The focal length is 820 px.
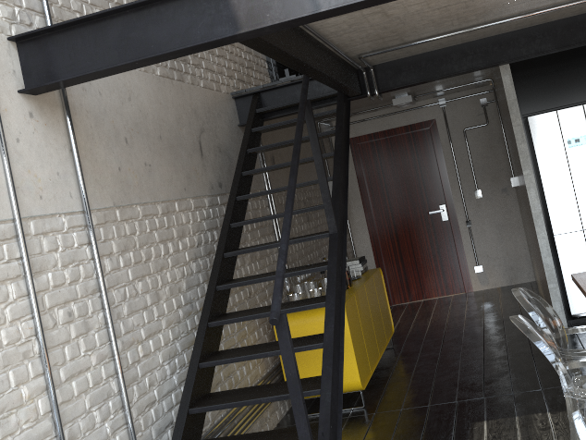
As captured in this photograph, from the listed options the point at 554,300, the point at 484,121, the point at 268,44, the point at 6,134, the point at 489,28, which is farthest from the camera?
the point at 484,121

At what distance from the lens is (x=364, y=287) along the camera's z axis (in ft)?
22.8

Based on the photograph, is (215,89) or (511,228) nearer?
(215,89)

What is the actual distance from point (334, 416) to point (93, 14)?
2.08m

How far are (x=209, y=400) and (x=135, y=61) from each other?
1733mm

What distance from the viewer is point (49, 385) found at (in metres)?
3.23

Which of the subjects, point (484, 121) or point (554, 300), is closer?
point (554, 300)

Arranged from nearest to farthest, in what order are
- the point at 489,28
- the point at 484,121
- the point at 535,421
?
the point at 535,421 → the point at 489,28 → the point at 484,121

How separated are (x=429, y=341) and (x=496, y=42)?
305 centimetres

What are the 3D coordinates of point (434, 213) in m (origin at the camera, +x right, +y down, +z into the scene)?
(1.80, -0.08, 10.42)

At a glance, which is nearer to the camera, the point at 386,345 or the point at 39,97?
the point at 39,97

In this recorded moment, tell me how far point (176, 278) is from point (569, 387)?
2375mm

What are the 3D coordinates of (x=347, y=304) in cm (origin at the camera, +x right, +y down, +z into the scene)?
(41, 62, 609)

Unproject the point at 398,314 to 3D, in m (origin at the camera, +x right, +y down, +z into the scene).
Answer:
(1.25, 1.12, 9.77)

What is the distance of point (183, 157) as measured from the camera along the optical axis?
5.20 meters

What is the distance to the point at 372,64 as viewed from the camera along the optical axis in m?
6.27

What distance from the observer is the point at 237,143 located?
253 inches

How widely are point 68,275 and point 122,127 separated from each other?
3.64 ft

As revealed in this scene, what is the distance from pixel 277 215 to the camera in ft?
16.6

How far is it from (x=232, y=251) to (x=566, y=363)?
7.01 ft

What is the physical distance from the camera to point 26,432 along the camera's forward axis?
3.06 metres

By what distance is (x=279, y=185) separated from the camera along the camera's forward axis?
24.6 feet

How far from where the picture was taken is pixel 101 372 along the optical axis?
368cm
